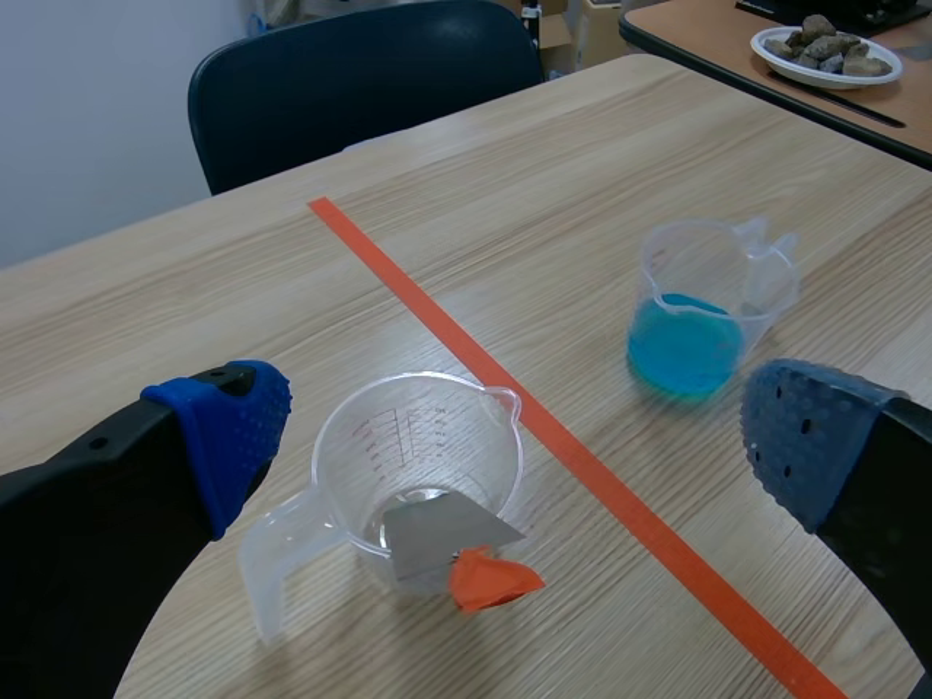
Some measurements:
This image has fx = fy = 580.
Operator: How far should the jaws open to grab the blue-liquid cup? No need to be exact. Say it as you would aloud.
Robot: eight centimetres
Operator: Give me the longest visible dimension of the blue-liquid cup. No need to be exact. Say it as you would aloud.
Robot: eleven centimetres
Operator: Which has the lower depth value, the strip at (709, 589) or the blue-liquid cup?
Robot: the strip
